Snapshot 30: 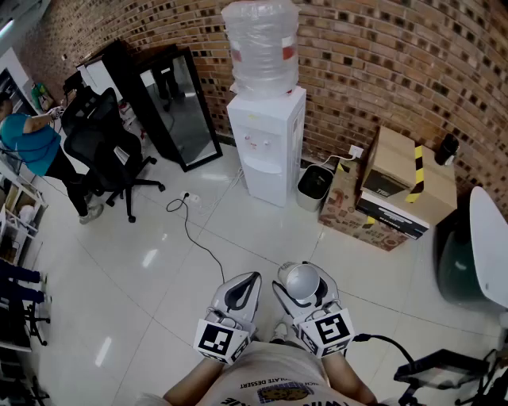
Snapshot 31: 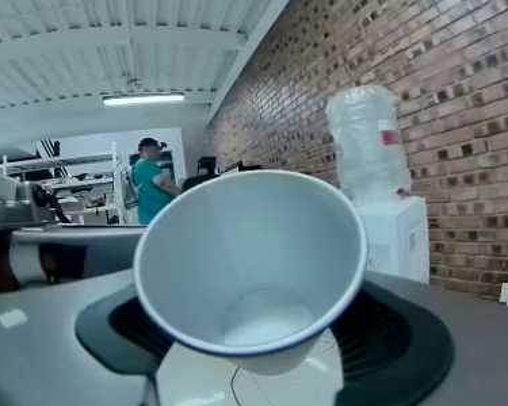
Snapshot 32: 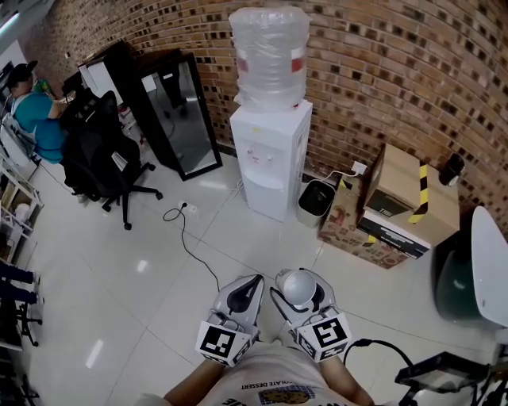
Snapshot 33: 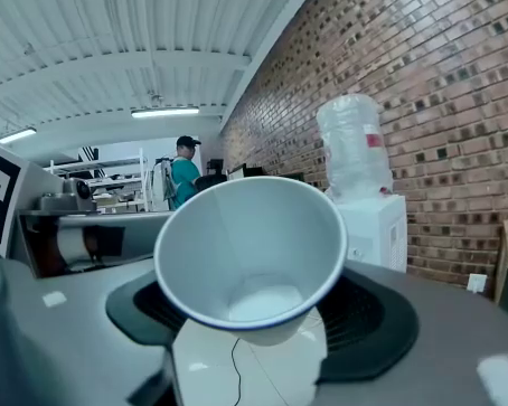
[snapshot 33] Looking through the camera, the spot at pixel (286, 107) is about 1.4 m away.
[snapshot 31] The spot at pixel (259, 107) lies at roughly 1.9 m from the camera.
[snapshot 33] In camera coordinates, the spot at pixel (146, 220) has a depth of 0.1 m.
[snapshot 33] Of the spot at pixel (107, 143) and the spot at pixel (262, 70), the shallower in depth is the spot at pixel (262, 70).
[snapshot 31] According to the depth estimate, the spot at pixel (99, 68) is 2.0 m from the camera.
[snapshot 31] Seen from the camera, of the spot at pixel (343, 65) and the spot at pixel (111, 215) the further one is the spot at pixel (111, 215).
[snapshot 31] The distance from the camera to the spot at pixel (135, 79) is 2.0 m.
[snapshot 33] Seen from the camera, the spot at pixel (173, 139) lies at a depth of 3.5 m.
